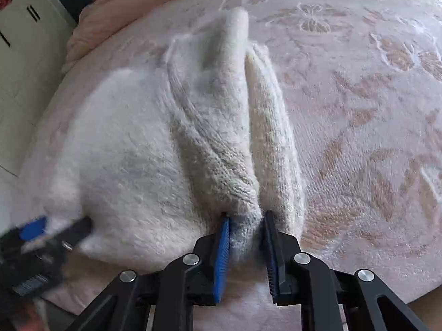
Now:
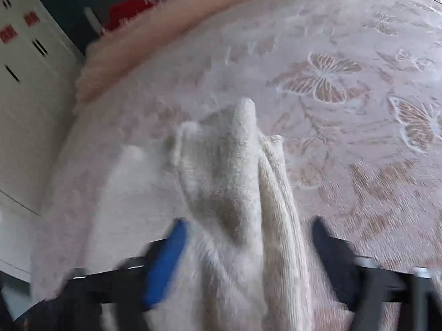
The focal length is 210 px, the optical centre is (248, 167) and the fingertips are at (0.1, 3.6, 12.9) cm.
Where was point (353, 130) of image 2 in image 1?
[335, 50]
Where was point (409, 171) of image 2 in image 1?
[390, 82]
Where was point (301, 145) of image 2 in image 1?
[285, 57]
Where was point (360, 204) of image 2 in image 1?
[343, 99]
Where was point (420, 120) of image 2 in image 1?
[401, 52]
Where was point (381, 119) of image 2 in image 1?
[363, 45]
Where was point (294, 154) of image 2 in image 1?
[278, 63]
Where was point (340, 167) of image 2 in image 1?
[322, 72]
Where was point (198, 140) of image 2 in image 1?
[191, 41]
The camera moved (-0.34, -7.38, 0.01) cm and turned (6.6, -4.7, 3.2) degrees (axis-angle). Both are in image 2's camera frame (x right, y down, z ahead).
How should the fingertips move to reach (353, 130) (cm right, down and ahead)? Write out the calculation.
Same point in image 1: (335, 50)
Lens distortion: too large to triangulate
Depth by eye ≈ 19.4 cm
Right of the camera ≈ 10.8 cm
Down from the camera ≈ -3.8 cm
Offset = (right, down, depth) − fingertips = (10.8, -3.8, 19.4) − (0.1, 3.6, 12.9) = (10.7, -7.4, 6.5) cm
Is that point where the fingertips would close? no
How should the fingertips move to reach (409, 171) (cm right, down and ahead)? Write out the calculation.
Same point in image 1: (390, 82)
Lens distortion: too large to triangulate
Depth by eye ≈ 14.5 cm
Right of the camera ≈ 14.2 cm
Down from the camera ≈ 0.3 cm
Offset = (right, down, depth) − fingertips = (14.2, 0.3, 14.5) − (0.1, 3.6, 12.9) = (14.1, -3.3, 1.6) cm
Is that point where the fingertips would close? no
